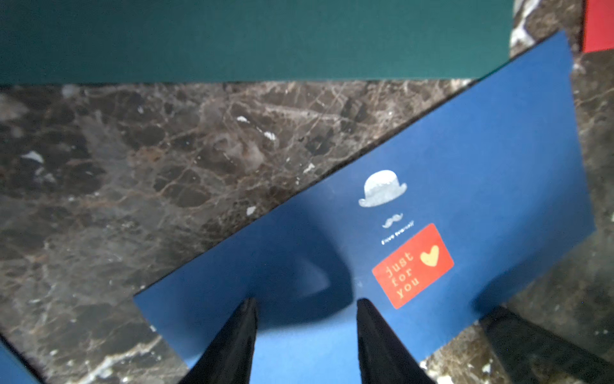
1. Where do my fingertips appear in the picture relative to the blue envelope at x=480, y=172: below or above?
In the picture, the fingertips are below the blue envelope at x=480, y=172.
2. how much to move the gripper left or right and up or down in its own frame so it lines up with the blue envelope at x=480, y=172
Move the gripper 8.7 cm right and 4.7 cm up.
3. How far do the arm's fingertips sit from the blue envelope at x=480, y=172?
The blue envelope at x=480, y=172 is 10.4 cm away.
